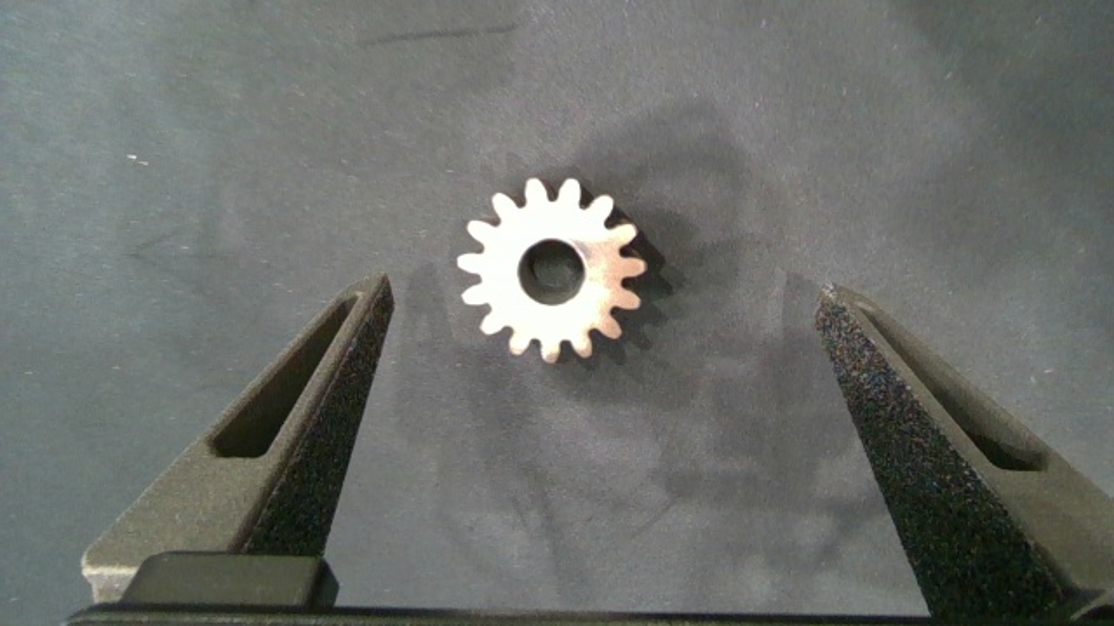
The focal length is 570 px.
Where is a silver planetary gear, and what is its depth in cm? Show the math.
Position in the image: (550, 233)
Edge pixels: (539, 182), (563, 342)
Span in pixels = √((563 − 539)² + (342 − 182)²) = 162 px
Physical span ≈ 3.6 cm
Distance from the camera = focal length × physical span / span in pixels = 570 × 3.6 / 162 = 12.7 cm
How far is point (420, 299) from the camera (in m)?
0.15
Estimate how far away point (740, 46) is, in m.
0.14
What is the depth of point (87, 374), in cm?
16.3
